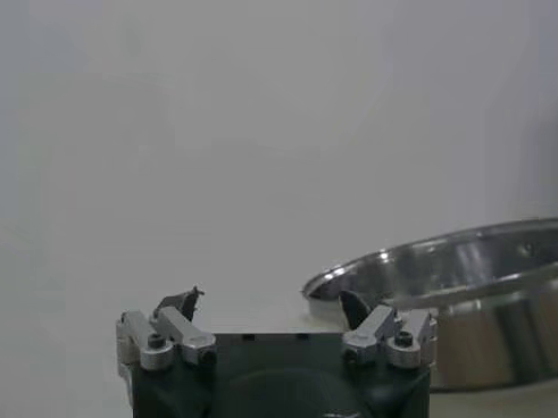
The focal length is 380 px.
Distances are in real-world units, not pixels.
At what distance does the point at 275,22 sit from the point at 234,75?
0.425 feet

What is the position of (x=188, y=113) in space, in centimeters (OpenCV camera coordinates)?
(-16.7, -17.5, 67.3)

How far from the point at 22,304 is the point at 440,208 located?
0.83 m

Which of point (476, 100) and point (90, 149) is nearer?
point (90, 149)

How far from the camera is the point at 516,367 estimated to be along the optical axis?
250 mm

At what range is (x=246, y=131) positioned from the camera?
70.9 cm

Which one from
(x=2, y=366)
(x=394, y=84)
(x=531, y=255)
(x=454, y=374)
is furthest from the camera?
(x=394, y=84)

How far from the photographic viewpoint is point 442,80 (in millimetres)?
839

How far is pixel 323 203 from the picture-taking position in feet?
2.49

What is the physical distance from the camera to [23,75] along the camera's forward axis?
1.920ft

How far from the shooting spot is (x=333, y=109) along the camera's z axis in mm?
759

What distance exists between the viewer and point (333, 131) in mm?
763

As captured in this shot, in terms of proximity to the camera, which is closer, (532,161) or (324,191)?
(324,191)

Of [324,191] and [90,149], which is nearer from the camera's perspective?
[90,149]

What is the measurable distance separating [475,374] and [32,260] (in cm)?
65.9

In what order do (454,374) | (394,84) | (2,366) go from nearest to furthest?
(454,374), (2,366), (394,84)

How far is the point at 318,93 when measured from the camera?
0.75 m

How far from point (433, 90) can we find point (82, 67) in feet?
2.31

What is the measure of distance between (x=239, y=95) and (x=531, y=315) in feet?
1.90

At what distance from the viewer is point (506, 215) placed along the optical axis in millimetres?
860

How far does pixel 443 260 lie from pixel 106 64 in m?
0.62

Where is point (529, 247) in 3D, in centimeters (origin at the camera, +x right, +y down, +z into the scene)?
(29.9, 4.6, 47.0)

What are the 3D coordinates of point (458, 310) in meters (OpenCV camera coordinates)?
(0.123, 0.070, 0.265)
